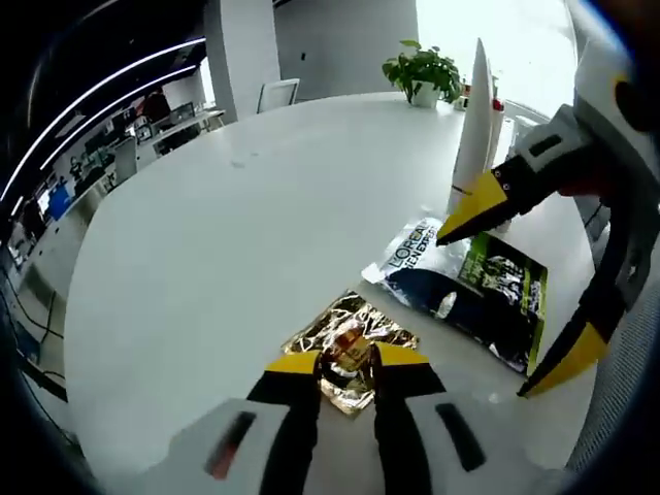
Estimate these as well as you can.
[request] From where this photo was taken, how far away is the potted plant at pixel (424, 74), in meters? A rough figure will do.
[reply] I'd estimate 0.63 m.
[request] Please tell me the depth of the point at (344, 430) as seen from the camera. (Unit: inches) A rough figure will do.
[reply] Looks like 3 in.
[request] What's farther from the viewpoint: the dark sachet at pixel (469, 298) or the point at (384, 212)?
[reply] The point at (384, 212) is more distant.
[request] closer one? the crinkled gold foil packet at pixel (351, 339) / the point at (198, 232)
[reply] The crinkled gold foil packet at pixel (351, 339), by the look of it.
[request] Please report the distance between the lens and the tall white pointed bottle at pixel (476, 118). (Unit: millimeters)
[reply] It's roughly 131 mm from the lens.
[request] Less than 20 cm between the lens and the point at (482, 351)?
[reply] yep
